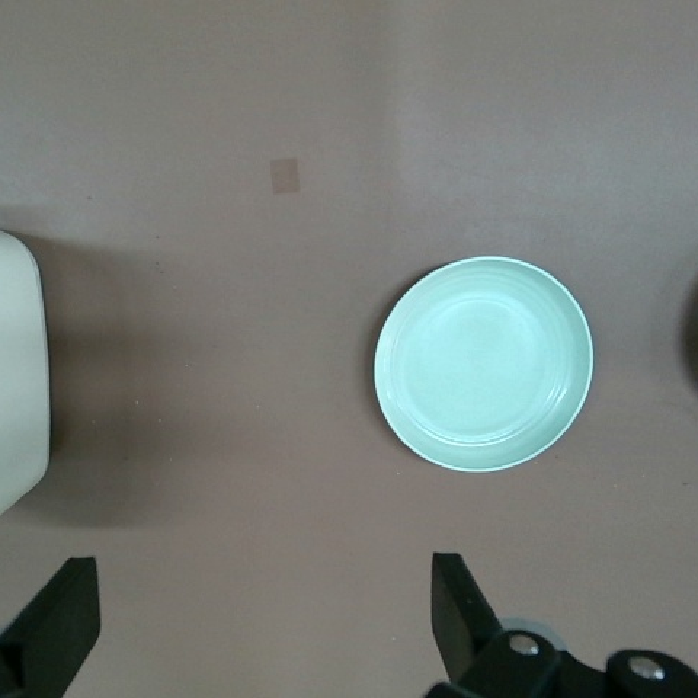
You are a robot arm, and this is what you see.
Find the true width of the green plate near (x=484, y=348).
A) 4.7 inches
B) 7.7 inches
B
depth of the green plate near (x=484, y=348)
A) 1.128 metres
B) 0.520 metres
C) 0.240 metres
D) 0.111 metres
B
